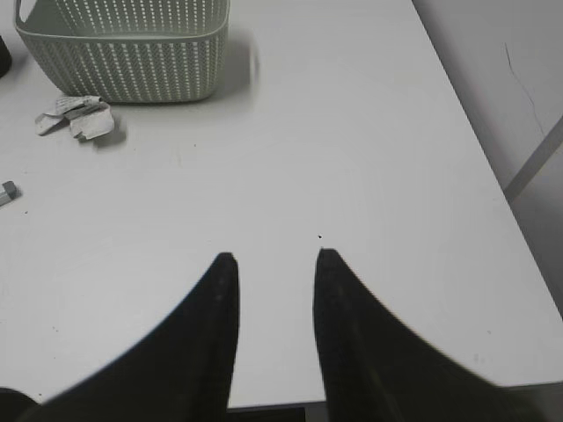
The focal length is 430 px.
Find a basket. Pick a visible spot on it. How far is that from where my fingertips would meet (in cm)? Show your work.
Where the fingertips would meet: at (278, 285), depth ≈ 12.1 cm
Basket: at (118, 50), depth ≈ 41.6 cm
Ahead = object depth - fingertip depth = 41.6 - 12.1 = 29.5 cm
Right of the fingertips ≈ -15.6 cm
Down from the fingertips ≈ -16.4 cm
Straight-line distance = √(ahead² + right² + down²) = √(29.5² + (-15.6)² + (-16.4)²) = 37.2 cm
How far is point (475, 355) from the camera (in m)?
0.342
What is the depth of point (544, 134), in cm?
42.9
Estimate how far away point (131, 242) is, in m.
0.385
